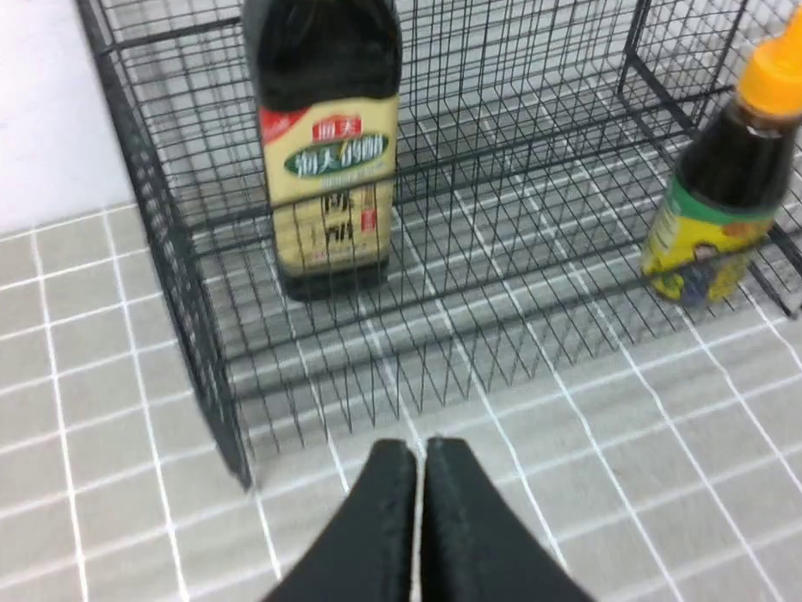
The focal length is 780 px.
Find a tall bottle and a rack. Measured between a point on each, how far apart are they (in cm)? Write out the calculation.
Tall bottle: pixel (323, 32), depth: about 32.1 cm
Rack: pixel (568, 77), depth: about 62.6 cm
Offset across the image: about 17.9 cm
Depth offset = 62.6 - 32.1 = 30.5 cm
Distance = sqrt(offset across the image^2 + depth offset^2) = sqrt(17.9^2 + 30.5^2) = 35.4 cm
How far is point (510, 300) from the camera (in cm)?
50.8
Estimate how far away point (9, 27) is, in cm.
43.1
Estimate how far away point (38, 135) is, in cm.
49.3
